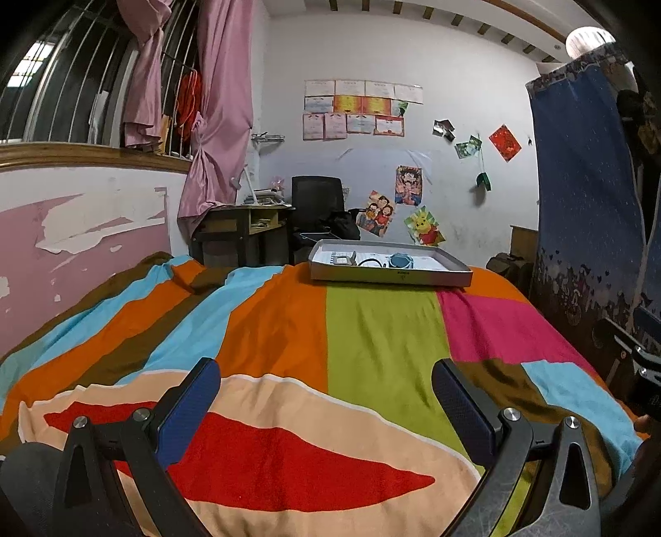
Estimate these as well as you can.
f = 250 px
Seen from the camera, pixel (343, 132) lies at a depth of seven feet.
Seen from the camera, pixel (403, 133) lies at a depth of seven feet.
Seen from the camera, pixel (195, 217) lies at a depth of four feet.
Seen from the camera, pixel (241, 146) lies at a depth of five feet.
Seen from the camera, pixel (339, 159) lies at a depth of seven feet.
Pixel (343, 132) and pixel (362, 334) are seven feet apart.
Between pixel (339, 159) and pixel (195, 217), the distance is five feet.
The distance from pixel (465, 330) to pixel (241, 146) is six feet.
